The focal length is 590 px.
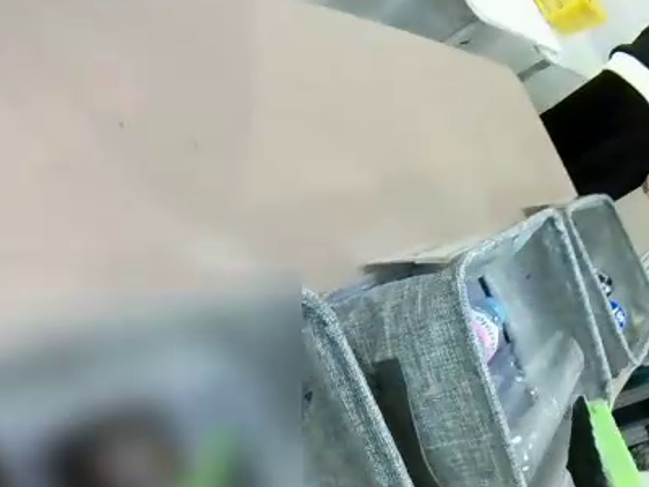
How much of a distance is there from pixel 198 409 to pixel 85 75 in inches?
9.21

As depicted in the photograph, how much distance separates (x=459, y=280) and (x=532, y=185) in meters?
0.582

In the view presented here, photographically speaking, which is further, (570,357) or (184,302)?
(570,357)

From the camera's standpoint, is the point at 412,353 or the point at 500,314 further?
the point at 500,314

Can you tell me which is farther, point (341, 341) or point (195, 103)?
point (195, 103)

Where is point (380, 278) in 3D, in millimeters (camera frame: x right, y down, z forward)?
(45, 28, 473)

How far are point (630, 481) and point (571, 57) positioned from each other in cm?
210.9

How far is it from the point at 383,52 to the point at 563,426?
47.8 centimetres

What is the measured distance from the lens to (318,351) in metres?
0.330

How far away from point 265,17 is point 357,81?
12.8cm

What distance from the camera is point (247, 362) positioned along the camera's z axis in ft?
1.148

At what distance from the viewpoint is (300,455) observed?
0.346 metres

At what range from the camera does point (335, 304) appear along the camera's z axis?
434mm

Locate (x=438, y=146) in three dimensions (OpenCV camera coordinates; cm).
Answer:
(13.5, -11.6, 68.9)

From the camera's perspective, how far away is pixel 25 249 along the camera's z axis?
296mm

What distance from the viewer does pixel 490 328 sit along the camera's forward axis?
1.901 feet

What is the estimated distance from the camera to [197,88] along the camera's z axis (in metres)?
0.445

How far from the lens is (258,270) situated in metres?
0.410

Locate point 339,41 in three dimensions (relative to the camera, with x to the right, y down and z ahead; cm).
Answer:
(1.4, -22.6, 63.2)

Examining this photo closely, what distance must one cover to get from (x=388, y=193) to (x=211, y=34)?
22.4 centimetres

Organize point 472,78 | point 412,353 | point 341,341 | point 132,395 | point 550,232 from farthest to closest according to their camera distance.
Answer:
point 472,78 → point 550,232 → point 412,353 → point 341,341 → point 132,395

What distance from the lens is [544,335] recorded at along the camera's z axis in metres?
0.597

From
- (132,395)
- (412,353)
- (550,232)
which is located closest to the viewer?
(132,395)
